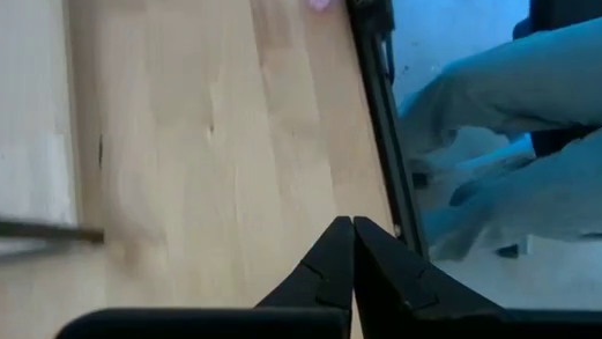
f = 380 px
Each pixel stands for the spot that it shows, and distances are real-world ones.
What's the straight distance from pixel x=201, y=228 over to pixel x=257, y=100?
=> Around 4.8 inches.
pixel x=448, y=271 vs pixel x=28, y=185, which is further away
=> Pixel x=448, y=271.
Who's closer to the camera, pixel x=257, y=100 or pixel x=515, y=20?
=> Pixel x=257, y=100.
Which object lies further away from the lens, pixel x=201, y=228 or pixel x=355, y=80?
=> Pixel x=355, y=80.
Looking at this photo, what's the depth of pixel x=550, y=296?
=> Around 47.2 inches.
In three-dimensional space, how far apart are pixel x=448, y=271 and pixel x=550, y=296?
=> Around 15.1 inches.
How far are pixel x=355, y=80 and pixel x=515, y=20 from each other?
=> Around 58.0 inches.
